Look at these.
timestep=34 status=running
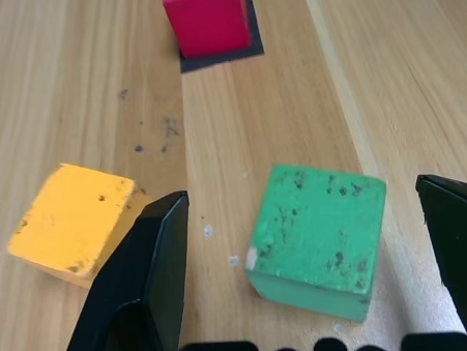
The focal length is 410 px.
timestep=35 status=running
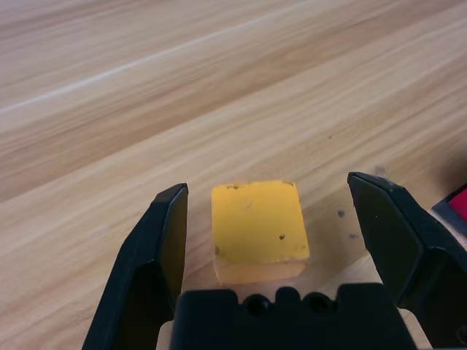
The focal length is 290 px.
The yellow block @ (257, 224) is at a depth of 4.8 in.
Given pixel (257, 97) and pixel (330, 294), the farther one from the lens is pixel (257, 97).
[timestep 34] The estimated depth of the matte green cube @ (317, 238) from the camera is 5.0 in.
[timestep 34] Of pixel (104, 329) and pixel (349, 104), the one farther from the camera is pixel (349, 104).
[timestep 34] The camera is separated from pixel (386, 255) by 6.2 in.
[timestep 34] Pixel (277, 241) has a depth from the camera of 5.1 in.
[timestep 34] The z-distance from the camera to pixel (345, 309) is 5.3 in.
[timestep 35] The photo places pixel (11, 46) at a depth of 10.2 in.
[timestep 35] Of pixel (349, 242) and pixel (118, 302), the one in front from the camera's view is pixel (118, 302).
